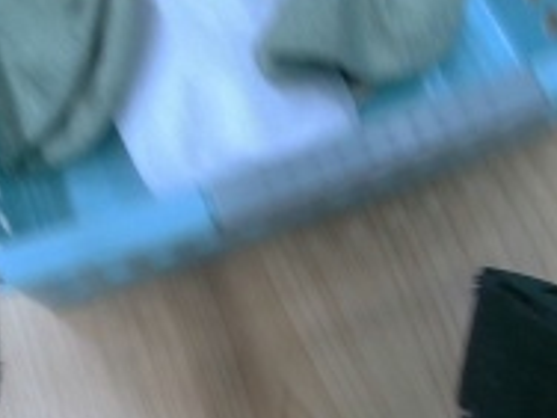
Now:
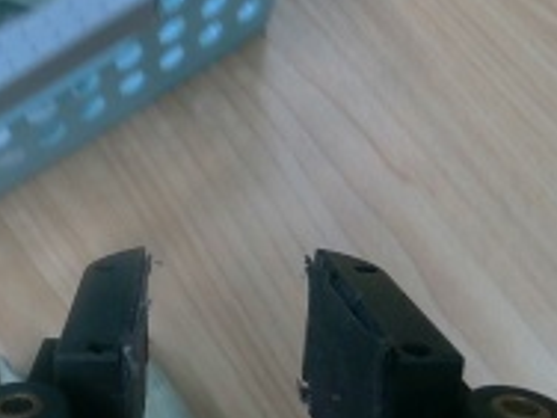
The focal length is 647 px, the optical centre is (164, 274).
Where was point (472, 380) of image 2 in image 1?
out of view
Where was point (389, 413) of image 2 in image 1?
on the gripper
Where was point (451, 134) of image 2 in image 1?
out of view
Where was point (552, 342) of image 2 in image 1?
out of view
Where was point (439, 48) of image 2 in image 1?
out of view
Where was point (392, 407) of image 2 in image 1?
on the gripper
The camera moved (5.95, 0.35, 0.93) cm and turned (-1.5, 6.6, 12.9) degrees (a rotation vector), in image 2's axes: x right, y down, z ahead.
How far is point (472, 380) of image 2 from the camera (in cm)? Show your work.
In image 1: out of view, so can't triangulate
Depth by eye ≈ 19.9 cm
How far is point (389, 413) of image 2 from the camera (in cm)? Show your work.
In image 1: it moves with the camera, so can't triangulate
Depth by eye ≈ 7.4 cm
